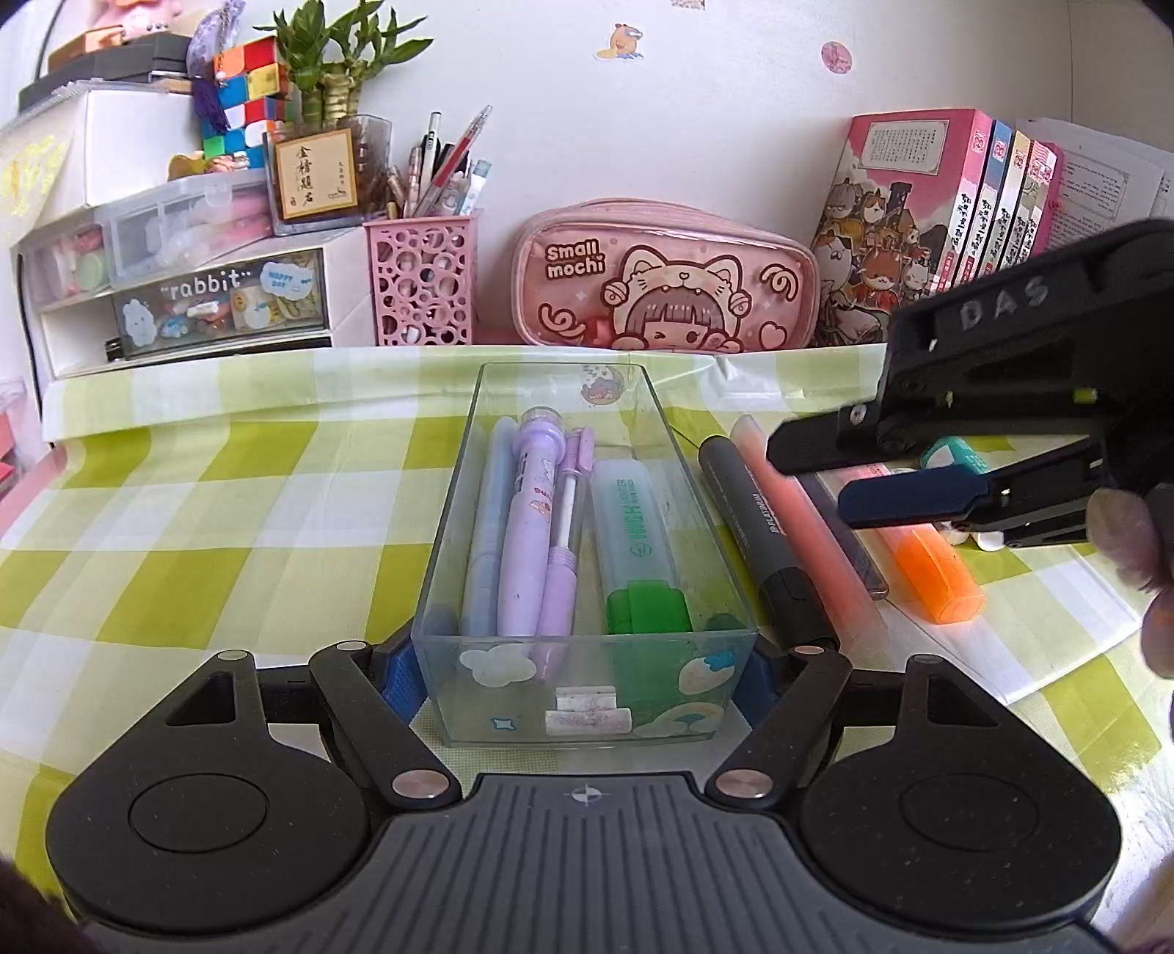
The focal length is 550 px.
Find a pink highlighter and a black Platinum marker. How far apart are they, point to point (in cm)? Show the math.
Pink highlighter: pixel (806, 535), depth ≈ 18.9 cm
Black Platinum marker: pixel (762, 542), depth ≈ 18.8 cm
Difference in the image plane ≈ 1.8 cm
Depth difference = 18.9 − 18.8 = 0.1 cm
Total distance = √(difference in the image plane² + depth difference²) = √(1.8² + 0.1²) = 1.8 cm
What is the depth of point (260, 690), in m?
0.077
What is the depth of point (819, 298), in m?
0.375
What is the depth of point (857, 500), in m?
0.163
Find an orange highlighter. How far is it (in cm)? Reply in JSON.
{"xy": [936, 572], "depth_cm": 17.8}
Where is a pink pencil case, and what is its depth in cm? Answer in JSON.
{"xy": [660, 278], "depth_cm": 34.3}
